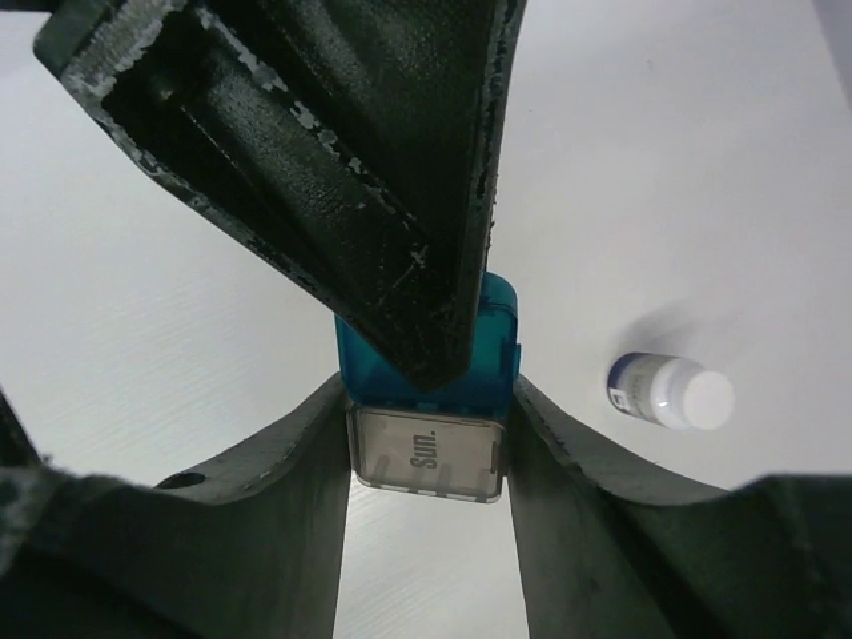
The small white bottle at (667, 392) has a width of 0.047 m.
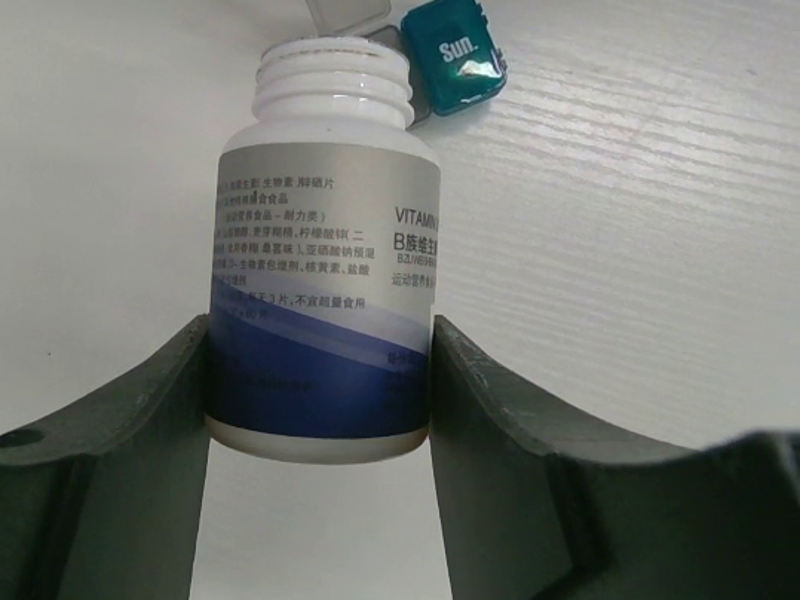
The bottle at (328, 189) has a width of 0.047 m.
